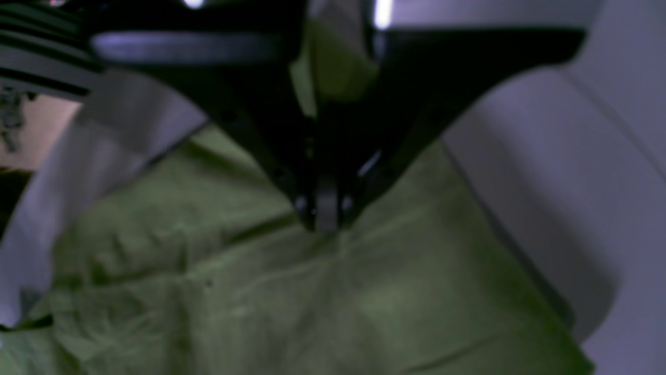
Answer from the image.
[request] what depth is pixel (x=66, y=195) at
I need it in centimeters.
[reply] It's roughly 20.2 centimeters from the lens.
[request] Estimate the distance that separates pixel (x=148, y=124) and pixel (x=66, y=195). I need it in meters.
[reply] That's roughly 0.089 meters.
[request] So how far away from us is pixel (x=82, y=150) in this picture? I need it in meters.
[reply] Its depth is about 0.196 meters.
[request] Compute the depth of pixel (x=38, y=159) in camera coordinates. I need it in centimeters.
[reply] I'd estimate 146.1 centimeters.
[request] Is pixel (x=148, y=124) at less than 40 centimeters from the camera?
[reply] Yep.
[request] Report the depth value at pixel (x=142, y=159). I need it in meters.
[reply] About 0.184 meters from the camera.
